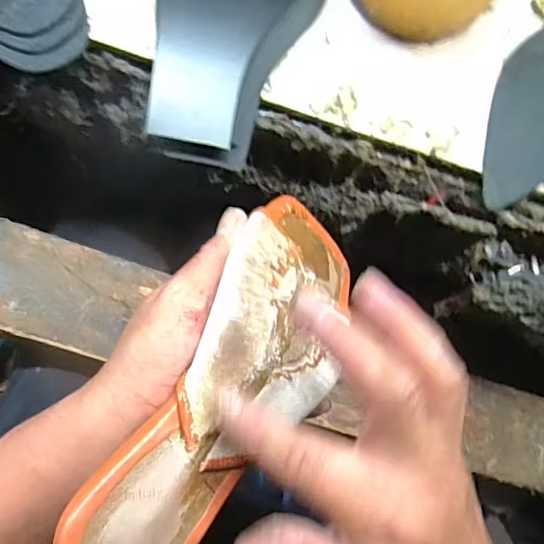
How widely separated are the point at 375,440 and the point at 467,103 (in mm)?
238

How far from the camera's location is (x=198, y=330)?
23.6 centimetres

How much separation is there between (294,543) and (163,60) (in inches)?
10.26

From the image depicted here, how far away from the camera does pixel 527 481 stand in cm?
45.5

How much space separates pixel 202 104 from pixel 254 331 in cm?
14.0

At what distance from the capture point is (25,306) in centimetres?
36.2

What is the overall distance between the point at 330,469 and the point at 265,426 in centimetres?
3.1

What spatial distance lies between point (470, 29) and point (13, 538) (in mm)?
402

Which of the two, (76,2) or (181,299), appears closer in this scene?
(181,299)

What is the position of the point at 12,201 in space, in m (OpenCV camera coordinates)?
(-0.246, -0.063, 0.447)

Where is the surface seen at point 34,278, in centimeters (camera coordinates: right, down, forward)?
(-19.2, 0.7, 37.3)

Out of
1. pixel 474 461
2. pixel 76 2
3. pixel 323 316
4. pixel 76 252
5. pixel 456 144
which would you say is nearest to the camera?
pixel 323 316

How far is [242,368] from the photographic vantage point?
0.237 meters

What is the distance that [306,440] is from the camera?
0.191 meters

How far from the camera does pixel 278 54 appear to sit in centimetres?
31.6

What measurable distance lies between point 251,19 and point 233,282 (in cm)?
16.1

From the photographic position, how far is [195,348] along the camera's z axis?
0.765ft

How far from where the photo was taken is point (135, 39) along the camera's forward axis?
30.7cm

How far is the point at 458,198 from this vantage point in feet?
1.128

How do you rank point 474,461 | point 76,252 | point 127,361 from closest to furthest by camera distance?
point 127,361 → point 76,252 → point 474,461

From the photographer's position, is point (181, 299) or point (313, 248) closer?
point (181, 299)

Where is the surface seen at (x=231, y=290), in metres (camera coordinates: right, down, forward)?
(-0.022, 0.012, 0.244)

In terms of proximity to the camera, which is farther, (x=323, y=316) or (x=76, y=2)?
(x=76, y=2)
